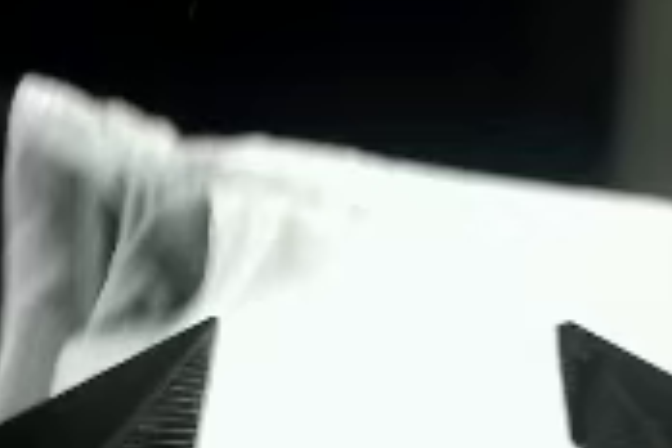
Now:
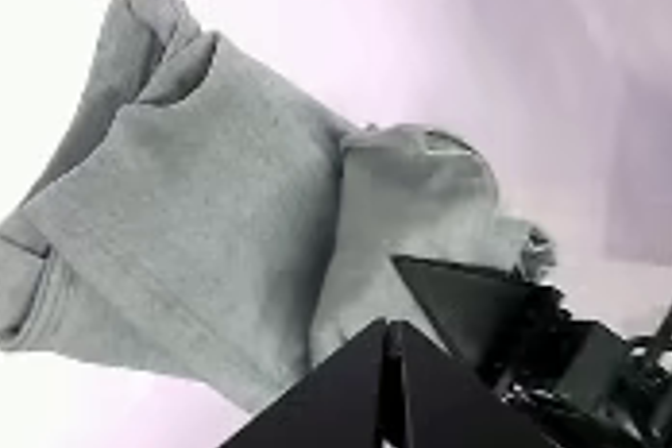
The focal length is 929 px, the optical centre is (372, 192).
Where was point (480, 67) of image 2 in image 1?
out of view
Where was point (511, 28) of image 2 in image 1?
out of view
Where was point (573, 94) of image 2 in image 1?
out of view
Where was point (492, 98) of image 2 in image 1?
out of view
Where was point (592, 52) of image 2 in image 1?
out of view
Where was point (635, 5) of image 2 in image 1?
out of view
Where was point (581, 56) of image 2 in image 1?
out of view
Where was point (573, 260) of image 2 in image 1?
out of view
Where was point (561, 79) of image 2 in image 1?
out of view
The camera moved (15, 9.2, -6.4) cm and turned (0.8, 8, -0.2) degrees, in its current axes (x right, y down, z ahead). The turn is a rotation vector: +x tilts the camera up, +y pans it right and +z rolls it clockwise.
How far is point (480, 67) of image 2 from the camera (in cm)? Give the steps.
Same point in image 1: out of view, so can't triangulate
Depth ≈ 63.3 cm
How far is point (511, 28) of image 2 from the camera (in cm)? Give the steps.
Same point in image 1: out of view, so can't triangulate
Depth ≈ 65.9 cm
